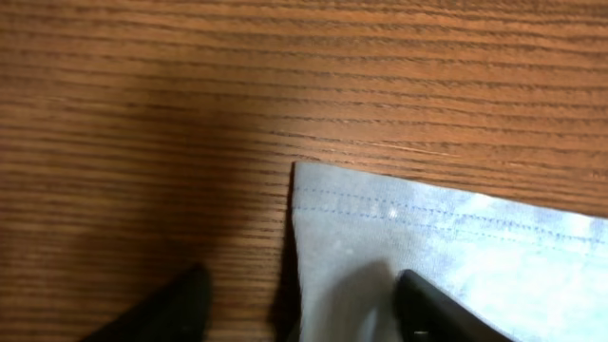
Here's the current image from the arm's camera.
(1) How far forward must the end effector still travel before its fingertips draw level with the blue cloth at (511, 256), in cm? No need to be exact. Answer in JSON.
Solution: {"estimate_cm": 2}
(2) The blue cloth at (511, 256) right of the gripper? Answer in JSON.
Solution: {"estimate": true}
